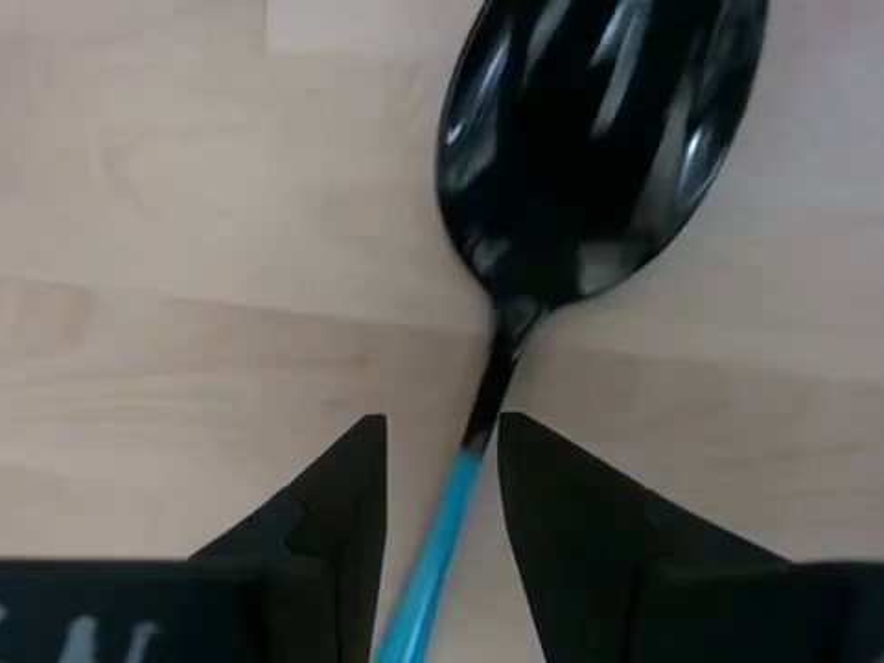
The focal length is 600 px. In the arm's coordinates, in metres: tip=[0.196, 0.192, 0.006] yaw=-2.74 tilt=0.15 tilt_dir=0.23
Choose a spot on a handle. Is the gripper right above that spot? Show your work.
Handle: pixel (418, 627)
Going straight down, the gripper lands at: (441, 408)
Error right in the image ≈ -0.003 m
Error up in the image ≈ -0.052 m
Image right, in the arm's axes = (cos(yaw), sin(yaw)) = (cos(-2.74), sin(-2.74)) = (-0.920, -0.391)
Image up, in the arm's axes = (-sin(yaw), cos(yaw)) = (0.391, -0.920)
Move = error right × image right + error up × image up = -0.003 × (-0.920, -0.391) + (-0.052) × (0.391, -0.920) = (-0.018, 0.049) m
Target = tip + move = (0.196, 0.192) + (-0.018, 0.049) = (0.178, 0.241) m
Distance to move = √((-0.018)² + 0.049²) = 0.052 m
Lined up (within 0.02 m)? 0.052 ≥ 0.02, so no
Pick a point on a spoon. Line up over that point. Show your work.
Spoon: pixel (603, 83)
Going straight down, the gripper lands at: (441, 408)
Error right in the image ≈ 0.022 m
Error up in the image ≈ 0.059 m
Image right, in the arm's axes = (cos(yaw), sin(yaw)) = (cos(-2.74), sin(-2.74)) = (-0.920, -0.391)
Image up, in the arm's axes = (-sin(yaw), cos(yaw)) = (0.391, -0.920)
Move = error right × image right + error up × image up = 0.022 × (-0.920, -0.391) + 0.059 × (0.391, -0.920) = (0.003, -0.063) m
Target = tip + move = (0.196, 0.192) + (0.003, -0.063) = (0.199, 0.129) m
Distance to move = √(0.003² + (-0.063)²) = 0.063 m
Lined up before moving (within 0.02 m)? 0.063 ≥ 0.02, so no
